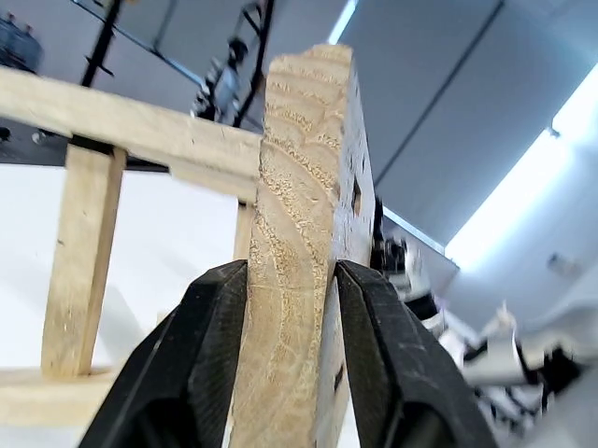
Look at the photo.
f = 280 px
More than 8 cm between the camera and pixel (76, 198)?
yes
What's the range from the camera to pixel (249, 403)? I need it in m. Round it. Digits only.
0.09
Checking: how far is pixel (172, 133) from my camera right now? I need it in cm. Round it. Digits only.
14
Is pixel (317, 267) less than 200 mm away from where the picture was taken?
yes
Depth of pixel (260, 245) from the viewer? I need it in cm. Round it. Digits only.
10
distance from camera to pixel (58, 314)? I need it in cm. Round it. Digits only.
16
